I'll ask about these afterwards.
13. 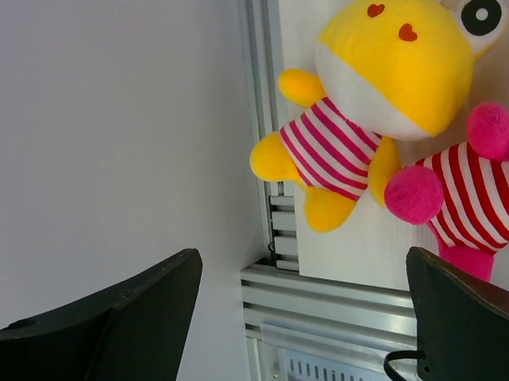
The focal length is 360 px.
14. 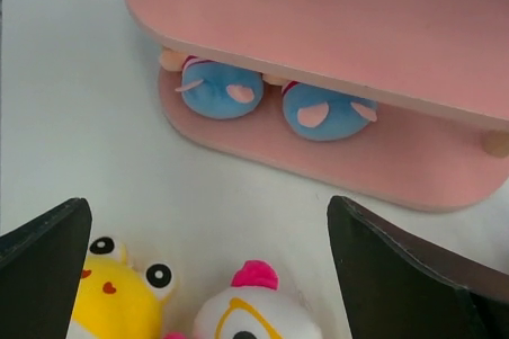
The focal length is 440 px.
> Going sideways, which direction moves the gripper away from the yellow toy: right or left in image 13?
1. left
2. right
1
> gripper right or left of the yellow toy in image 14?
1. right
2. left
1
